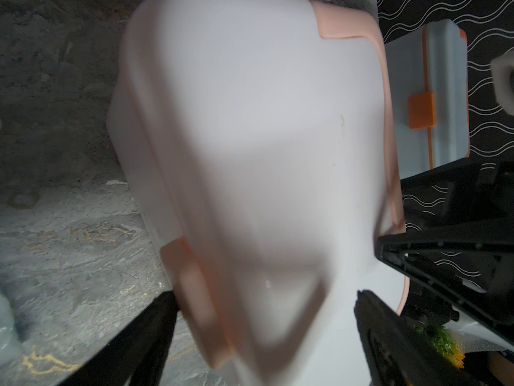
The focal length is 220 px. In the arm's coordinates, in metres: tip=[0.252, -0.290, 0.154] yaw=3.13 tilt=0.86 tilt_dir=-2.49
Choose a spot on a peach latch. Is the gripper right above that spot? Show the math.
Peach latch: at (195, 301)
Going straight down, the gripper lands at: (166, 245)
Error right in the picture ≈ -0.027 m (measured in the arm's xy plane; from this camera angle, the point appears right of the landing spot)
Error up in the picture ≈ 0.007 m (measured in the arm's xy plane; from this camera angle, the point appears below the landing spot)
Picture right, in the arm's axes = (cos(yaw), sin(yaw)) = (cos(3.13), sin(3.13)) = (-1.000, 0.012)
Picture up, in the arm's axes = (-sin(yaw), cos(yaw)) = (-0.012, -1.000)
Move = error right × picture right + error up × picture up = -0.027 × (-1.000, 0.012) + 0.007 × (-0.012, -1.000) = (0.027, -0.007) m
Goal = tip + move = (0.252, -0.290) + (0.027, -0.007) = (0.279, -0.297) m
Length of the move = √(0.027² + (-0.007)²) = 0.028 m
Lined up (within 0.02 m)? 0.028 ≥ 0.02, so no
